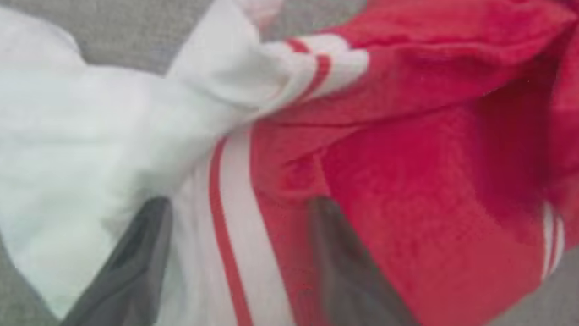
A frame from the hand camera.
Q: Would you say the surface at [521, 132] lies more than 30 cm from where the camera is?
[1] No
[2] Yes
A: 1
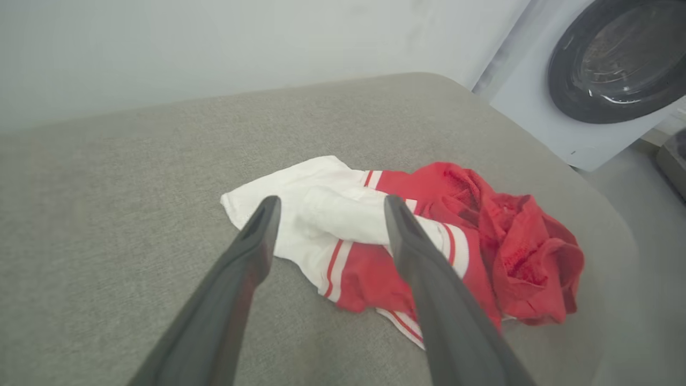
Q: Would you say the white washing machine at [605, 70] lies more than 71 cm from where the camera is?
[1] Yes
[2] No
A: 1
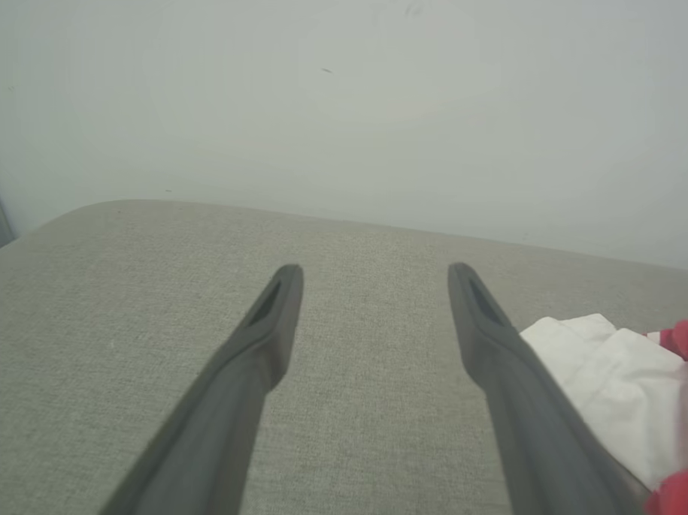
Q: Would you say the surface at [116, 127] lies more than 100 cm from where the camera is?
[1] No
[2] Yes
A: 1
